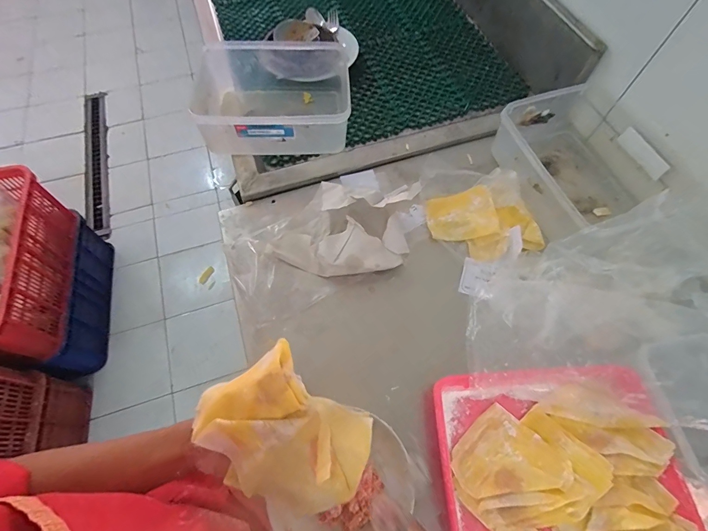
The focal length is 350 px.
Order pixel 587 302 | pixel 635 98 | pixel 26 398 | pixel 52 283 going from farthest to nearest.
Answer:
1. pixel 52 283
2. pixel 26 398
3. pixel 635 98
4. pixel 587 302

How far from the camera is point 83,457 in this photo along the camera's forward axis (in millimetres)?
352

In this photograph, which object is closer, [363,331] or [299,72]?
[363,331]

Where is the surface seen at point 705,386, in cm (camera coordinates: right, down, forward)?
(44.5, 15.3, 44.6)

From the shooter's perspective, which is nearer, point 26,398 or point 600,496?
point 600,496

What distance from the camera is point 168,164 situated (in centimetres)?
178.4

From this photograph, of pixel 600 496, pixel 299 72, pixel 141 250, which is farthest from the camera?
pixel 141 250

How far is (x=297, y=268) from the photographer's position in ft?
1.98

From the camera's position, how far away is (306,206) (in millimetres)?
645

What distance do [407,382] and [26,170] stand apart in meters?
1.43

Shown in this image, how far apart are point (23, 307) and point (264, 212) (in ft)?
3.02

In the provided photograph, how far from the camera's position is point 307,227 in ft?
2.06

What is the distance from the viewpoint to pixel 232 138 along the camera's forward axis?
2.075 ft

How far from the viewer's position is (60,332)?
117.0 centimetres

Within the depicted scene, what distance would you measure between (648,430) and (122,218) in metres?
1.94

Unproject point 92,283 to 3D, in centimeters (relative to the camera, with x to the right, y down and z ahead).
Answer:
(-101.1, 6.9, 136.6)

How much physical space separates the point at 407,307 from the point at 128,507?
0.41 metres

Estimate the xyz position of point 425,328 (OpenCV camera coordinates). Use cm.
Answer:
(11.2, 9.8, 55.3)

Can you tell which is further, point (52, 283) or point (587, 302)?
point (52, 283)

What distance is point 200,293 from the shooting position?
1.49 meters

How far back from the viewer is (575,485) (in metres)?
0.43

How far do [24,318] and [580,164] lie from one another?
149.7 cm

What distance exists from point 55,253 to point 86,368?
41.7 cm
